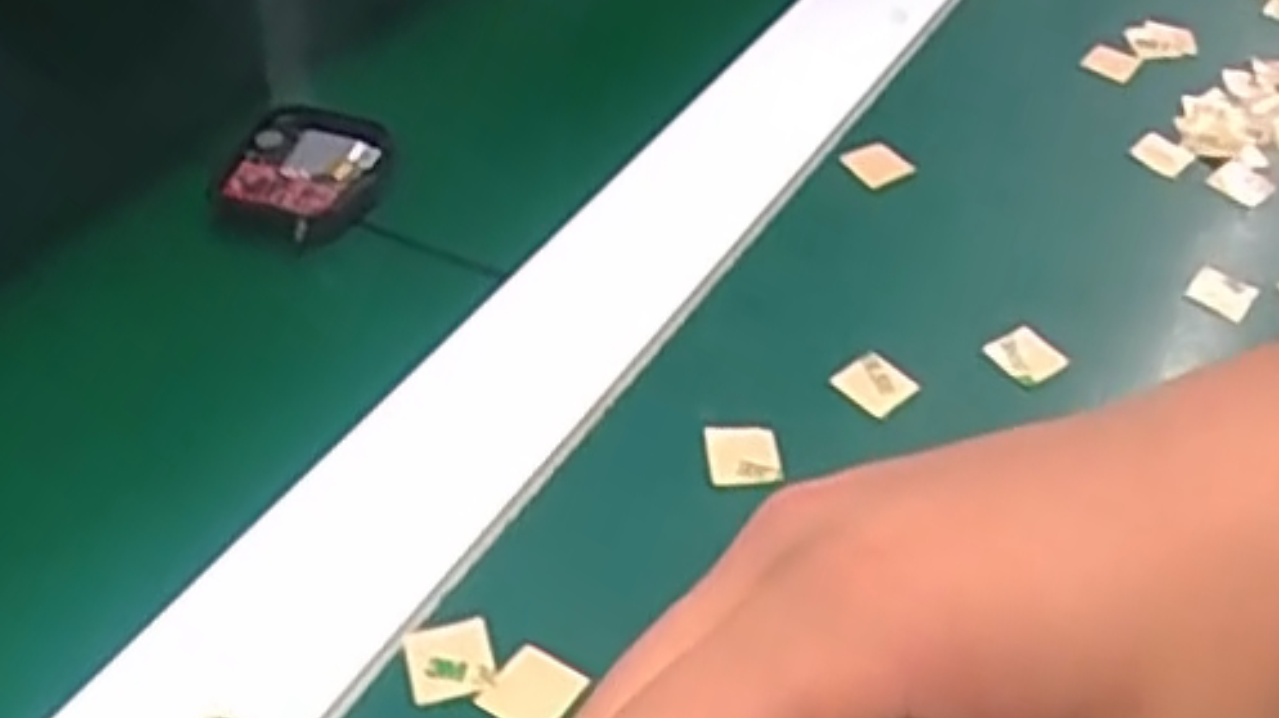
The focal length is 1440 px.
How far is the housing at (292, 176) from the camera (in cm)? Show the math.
Opposite edges: (237, 149), (377, 198)
Actual span ≈ 3.8 cm
Span in the image = √((377 − 237)² + (198 − 149)²) = 148 px
Distance from the camera = focal length × actual span ÷ span in the image = 1440 × 3.8 ÷ 148 = 37.0 cm
